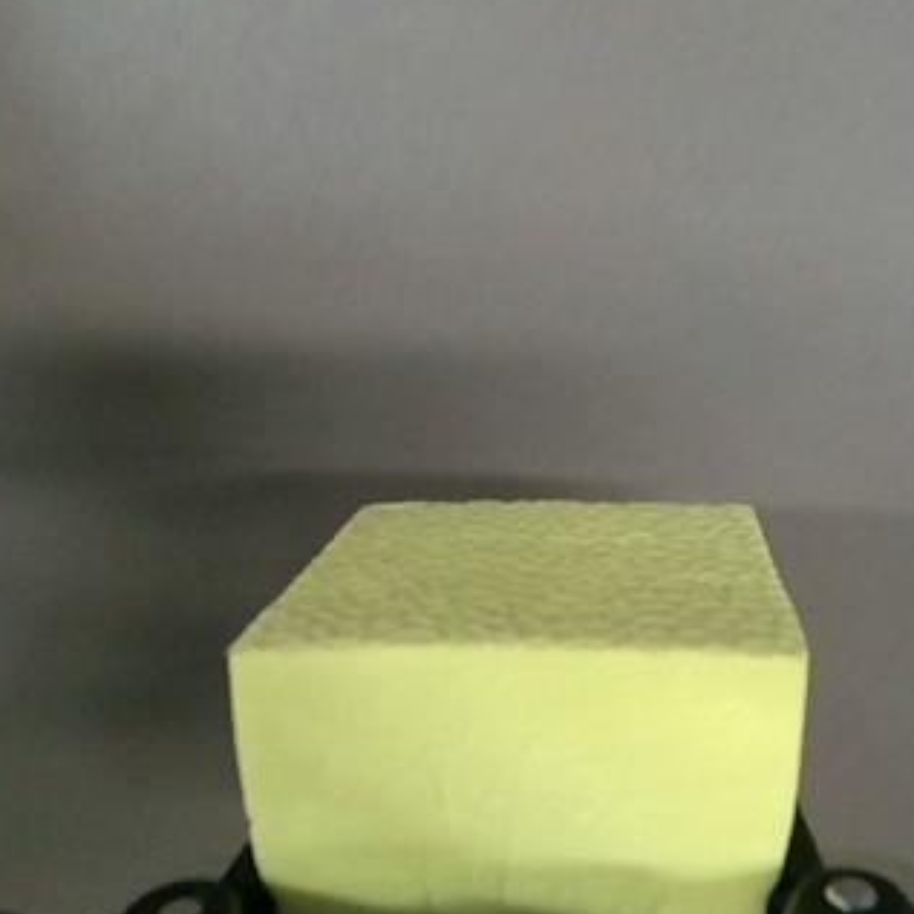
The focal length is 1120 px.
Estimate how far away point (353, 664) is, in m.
0.111
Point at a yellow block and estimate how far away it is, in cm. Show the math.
Pixel: (517, 719)
Edges: (243, 784), (797, 784)
Apparent size = 797 - 243 = 554 px
True size: about 5.7 cm
Distance = focal length * true size / apparent size = 1120 * 5.7 / 554 = 11.5 cm
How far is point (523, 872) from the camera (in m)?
0.115
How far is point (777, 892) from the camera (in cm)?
12.2
